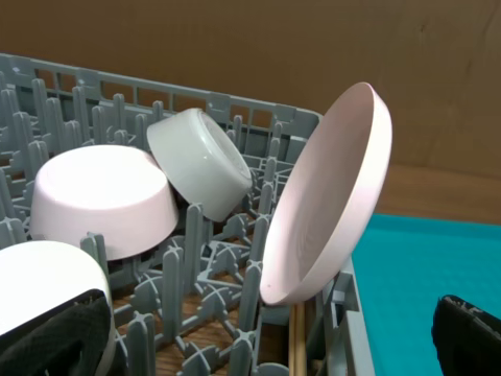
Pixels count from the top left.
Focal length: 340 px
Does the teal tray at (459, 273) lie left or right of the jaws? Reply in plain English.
The teal tray at (459, 273) is positioned to the gripper's right.

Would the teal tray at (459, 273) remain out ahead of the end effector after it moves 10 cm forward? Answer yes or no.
Yes.

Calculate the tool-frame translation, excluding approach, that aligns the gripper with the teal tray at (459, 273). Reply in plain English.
The alignment correction needed for the teal tray at (459, 273) in the gripper's own frame is 21.3 cm to the right and 18.4 cm down.

